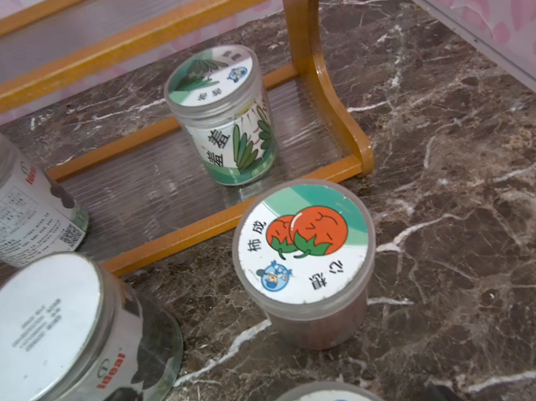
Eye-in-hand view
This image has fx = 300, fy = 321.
As the crow flies, the fruit-lid jar @ column 302, row 241 to the shelf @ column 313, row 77 is 217 mm.
The leaf-lid jar @ column 219, row 110 measures 77 mm across.
For the shelf versus the fruit-lid jar @ column 302, row 241, the deeper object is the shelf.
